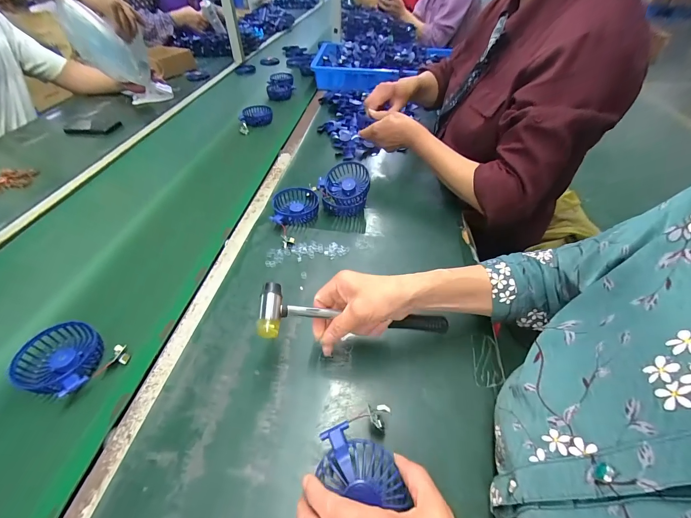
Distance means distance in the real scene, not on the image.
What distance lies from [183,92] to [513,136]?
110.4 centimetres

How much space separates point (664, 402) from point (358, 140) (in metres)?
0.737

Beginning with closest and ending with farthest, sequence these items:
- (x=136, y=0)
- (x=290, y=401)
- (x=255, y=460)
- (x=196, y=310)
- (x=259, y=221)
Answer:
(x=255, y=460) < (x=290, y=401) < (x=196, y=310) < (x=259, y=221) < (x=136, y=0)

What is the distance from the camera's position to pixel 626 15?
0.432m

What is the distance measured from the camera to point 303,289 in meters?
0.470

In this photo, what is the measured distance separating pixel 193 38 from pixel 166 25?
135mm

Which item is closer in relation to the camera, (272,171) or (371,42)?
(272,171)

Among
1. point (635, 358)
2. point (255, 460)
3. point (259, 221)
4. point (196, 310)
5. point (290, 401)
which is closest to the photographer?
point (635, 358)

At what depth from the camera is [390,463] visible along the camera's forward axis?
27.8 centimetres

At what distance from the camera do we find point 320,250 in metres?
0.528

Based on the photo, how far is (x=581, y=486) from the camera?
0.195 meters

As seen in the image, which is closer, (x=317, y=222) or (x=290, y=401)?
(x=290, y=401)

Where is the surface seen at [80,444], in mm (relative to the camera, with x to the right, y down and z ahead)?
(-301, 211, 339)

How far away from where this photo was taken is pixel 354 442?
0.293m

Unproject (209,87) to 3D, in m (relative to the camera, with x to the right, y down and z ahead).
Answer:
(-0.488, -0.610, 1.082)

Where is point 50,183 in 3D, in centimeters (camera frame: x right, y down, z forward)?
(-96.3, -24.4, 97.7)

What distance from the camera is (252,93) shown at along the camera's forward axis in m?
1.259

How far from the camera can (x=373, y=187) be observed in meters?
0.685

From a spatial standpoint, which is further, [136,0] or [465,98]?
[136,0]

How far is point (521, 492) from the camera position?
0.763 ft

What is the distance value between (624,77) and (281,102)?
2.864 ft

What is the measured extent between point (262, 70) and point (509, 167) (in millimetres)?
1181

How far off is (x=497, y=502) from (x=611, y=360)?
6.10 inches
